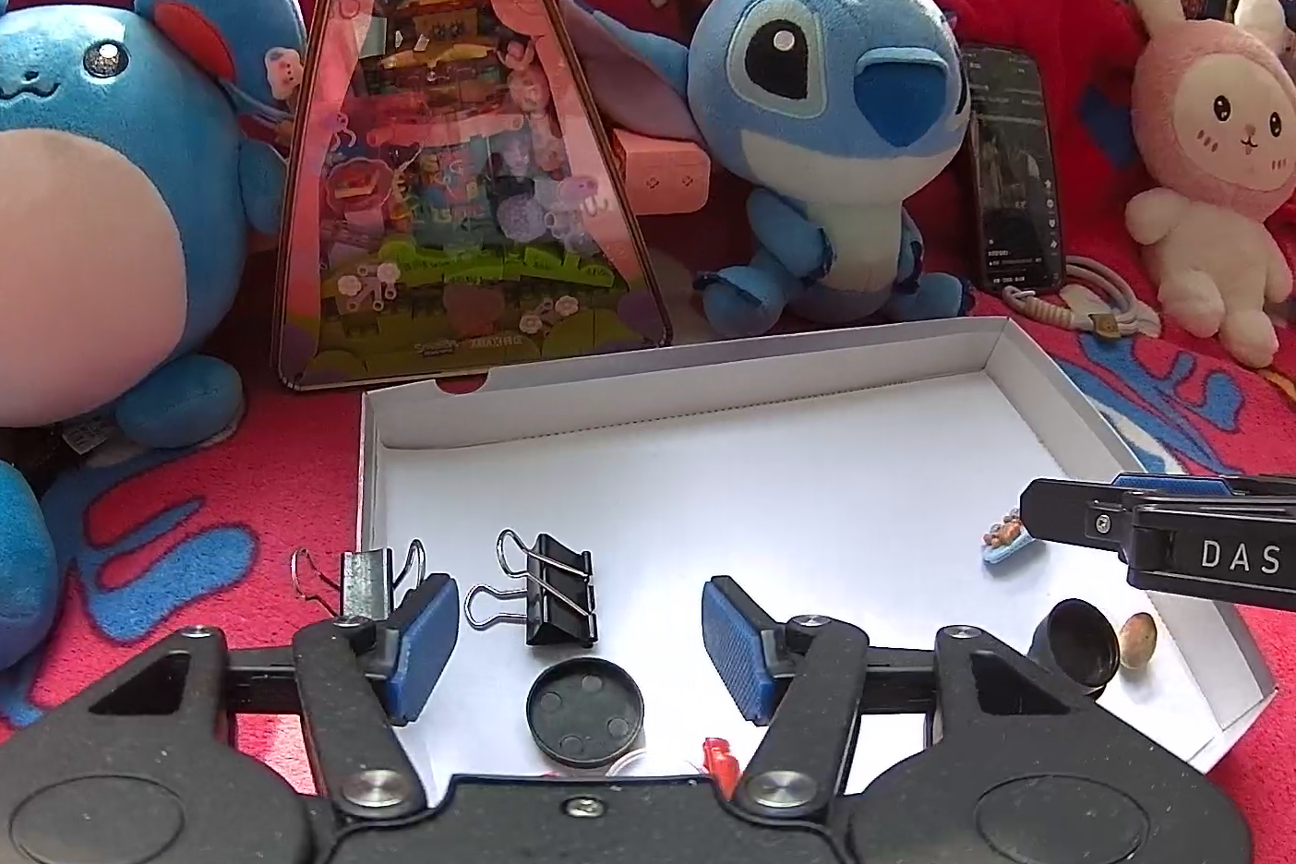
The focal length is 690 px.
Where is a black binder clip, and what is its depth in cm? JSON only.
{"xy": [559, 575], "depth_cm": 20.9}
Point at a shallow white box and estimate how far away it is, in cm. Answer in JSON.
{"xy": [836, 471], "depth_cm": 26.1}
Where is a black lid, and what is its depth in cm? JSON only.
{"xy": [585, 704], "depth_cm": 18.6}
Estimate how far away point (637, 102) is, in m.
0.299
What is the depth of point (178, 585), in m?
0.214
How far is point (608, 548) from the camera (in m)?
0.234
